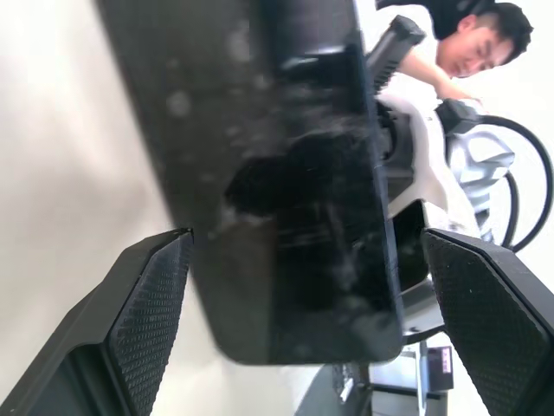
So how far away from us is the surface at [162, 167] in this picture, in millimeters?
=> About 112 millimeters
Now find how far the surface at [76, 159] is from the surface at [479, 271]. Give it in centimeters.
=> About 10.6 centimeters
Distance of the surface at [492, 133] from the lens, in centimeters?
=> About 18.9 centimeters
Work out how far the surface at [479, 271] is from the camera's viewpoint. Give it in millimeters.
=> About 74 millimeters
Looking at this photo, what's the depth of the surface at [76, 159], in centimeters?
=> About 9.4 centimeters
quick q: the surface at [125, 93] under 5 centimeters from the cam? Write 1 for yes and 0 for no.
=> 0
